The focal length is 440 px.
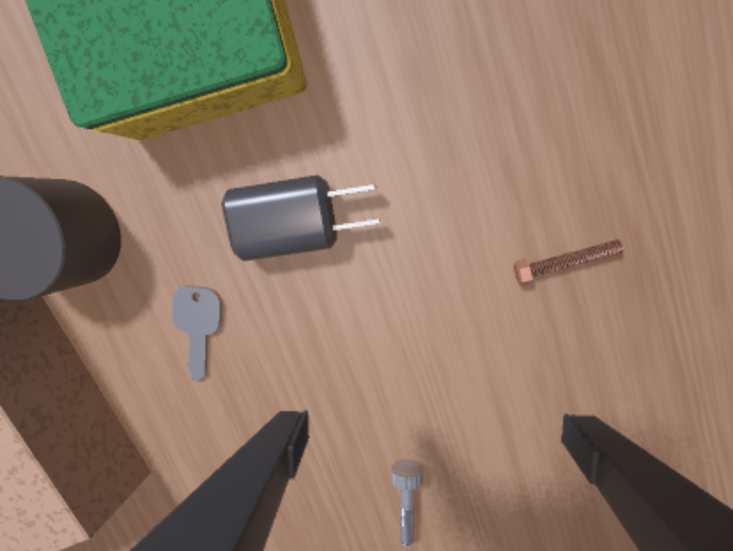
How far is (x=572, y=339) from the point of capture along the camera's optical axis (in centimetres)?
18.4

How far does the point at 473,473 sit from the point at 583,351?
0.074m

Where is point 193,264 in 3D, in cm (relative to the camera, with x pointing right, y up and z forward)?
(-7.3, 0.4, 19.2)

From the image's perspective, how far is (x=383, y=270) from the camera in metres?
0.186

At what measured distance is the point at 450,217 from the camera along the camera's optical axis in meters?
0.180

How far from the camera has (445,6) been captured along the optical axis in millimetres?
168

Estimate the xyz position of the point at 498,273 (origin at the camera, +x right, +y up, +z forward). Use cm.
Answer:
(5.4, 0.0, 18.2)

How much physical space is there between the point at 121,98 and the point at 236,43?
0.041 metres

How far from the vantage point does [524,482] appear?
0.646ft

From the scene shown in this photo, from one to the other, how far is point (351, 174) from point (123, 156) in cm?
9.3

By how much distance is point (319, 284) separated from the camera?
189mm

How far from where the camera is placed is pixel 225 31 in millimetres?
141

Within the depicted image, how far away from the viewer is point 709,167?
169mm
